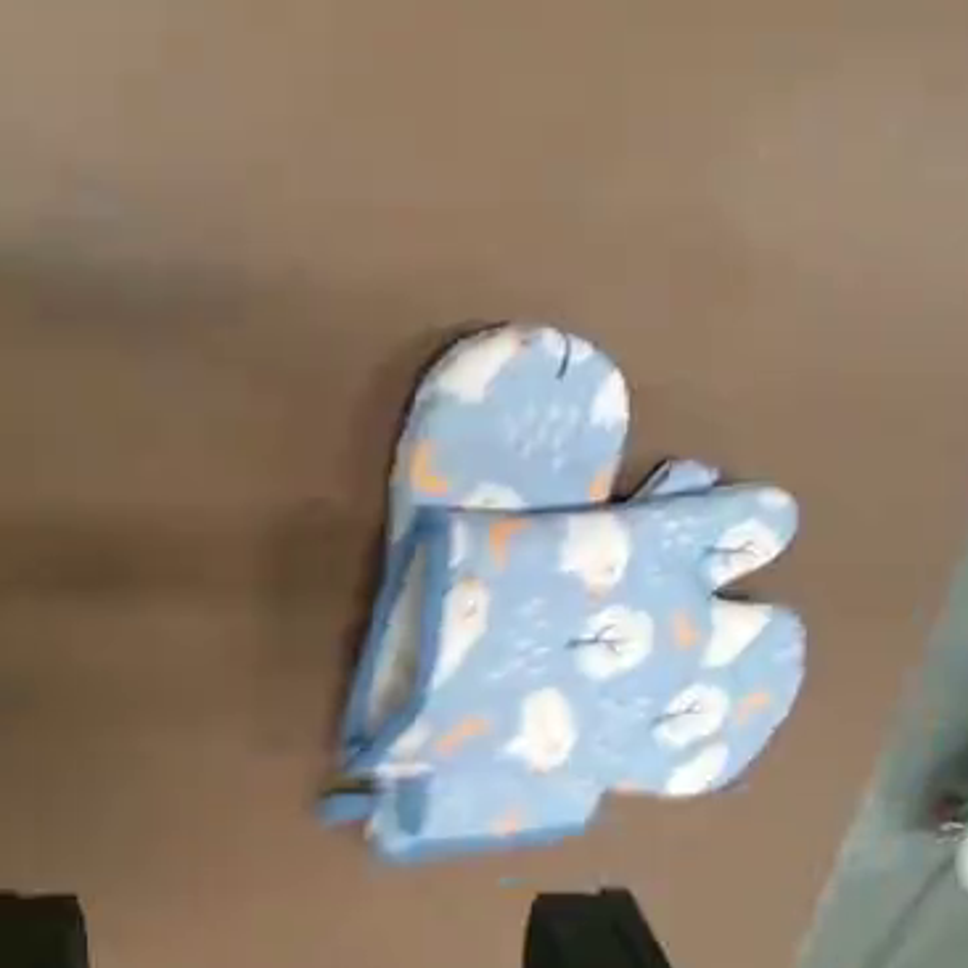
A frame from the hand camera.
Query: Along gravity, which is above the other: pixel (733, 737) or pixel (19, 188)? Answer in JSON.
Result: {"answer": "pixel (733, 737)"}
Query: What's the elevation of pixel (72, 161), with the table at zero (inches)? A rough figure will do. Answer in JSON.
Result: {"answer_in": 0}
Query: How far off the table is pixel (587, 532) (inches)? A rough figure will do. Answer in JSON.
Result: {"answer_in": 1}
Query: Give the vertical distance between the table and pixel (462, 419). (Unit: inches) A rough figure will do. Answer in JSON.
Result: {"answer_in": 1}
